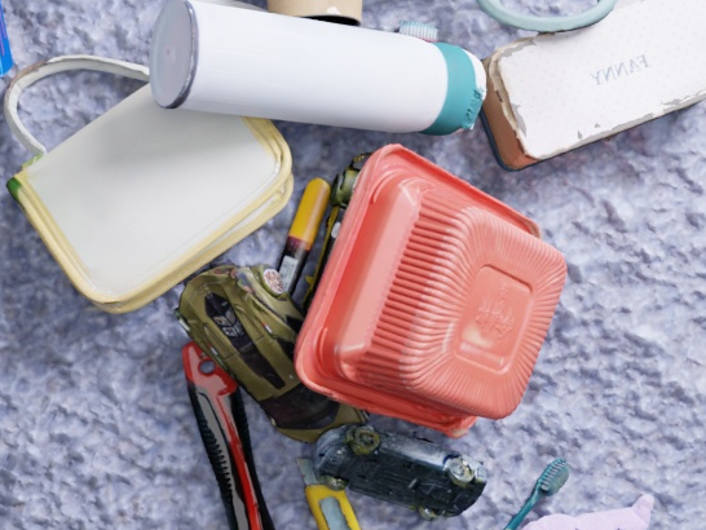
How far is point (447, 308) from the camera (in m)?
0.72
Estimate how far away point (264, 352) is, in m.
0.76
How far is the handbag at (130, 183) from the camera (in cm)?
79.0
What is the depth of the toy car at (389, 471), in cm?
80.2
